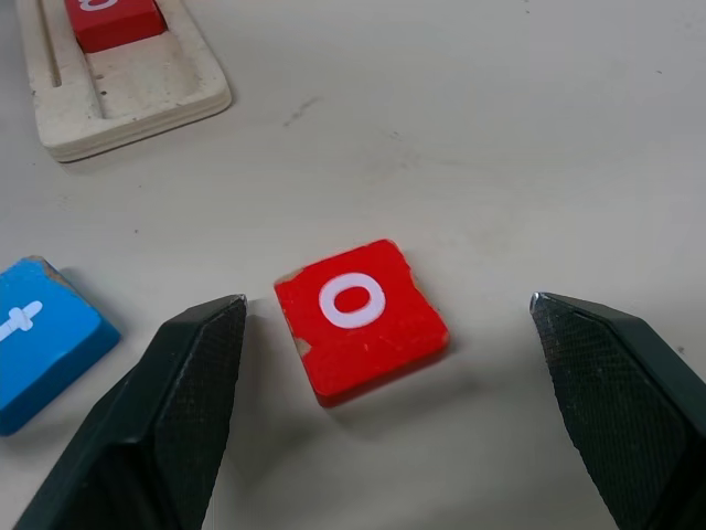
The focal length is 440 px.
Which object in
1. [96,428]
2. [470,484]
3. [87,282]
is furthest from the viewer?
[87,282]

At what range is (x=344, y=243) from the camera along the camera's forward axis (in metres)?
0.115

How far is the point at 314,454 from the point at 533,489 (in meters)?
0.042

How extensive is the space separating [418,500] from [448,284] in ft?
0.158

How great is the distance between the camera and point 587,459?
7.8cm

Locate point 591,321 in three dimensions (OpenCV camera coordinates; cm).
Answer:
(4.2, 1.0, 7.6)

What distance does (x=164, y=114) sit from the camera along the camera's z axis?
0.138 meters

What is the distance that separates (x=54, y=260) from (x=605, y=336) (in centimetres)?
13.0

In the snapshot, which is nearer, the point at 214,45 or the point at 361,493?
the point at 361,493

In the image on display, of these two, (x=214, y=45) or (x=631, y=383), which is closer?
(x=631, y=383)

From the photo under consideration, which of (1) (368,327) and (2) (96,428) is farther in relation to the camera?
(1) (368,327)

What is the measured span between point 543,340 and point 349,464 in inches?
1.93

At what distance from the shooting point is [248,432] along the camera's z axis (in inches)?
3.54

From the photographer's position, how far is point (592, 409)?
75mm

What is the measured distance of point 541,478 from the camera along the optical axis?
0.082m

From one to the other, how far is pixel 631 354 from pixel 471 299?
0.131 feet

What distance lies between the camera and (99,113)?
0.471 ft

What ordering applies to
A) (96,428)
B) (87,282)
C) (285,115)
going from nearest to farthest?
(96,428), (87,282), (285,115)

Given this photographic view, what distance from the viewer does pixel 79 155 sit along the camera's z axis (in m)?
0.135

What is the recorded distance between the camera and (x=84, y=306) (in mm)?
97

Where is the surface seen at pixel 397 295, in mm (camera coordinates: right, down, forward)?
(11, 7, 97)

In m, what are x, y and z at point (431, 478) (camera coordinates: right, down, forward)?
(0.016, 0.041, 0.083)

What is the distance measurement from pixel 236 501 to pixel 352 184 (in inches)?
3.30
